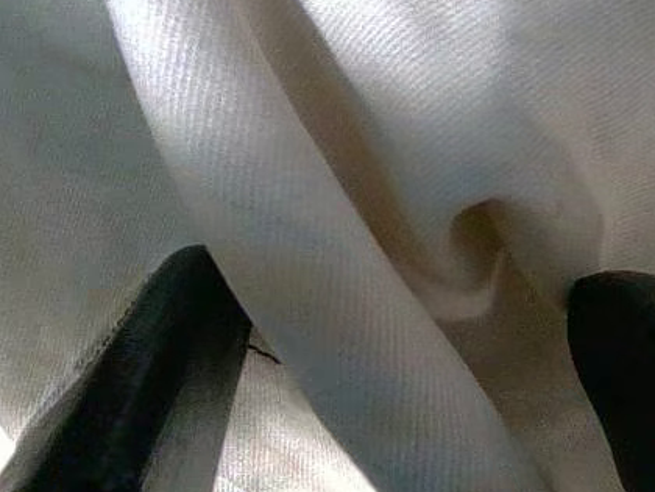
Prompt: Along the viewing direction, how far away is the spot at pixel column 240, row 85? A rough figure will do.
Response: ~7 cm

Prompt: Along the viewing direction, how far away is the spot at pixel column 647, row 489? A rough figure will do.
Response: ~8 cm

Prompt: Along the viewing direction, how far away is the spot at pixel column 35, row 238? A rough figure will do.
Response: ~11 cm

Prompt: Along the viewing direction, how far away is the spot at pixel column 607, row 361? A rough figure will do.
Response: ~8 cm

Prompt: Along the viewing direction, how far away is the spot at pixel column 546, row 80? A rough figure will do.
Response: ~8 cm

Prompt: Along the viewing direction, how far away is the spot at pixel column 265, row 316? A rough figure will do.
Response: ~7 cm

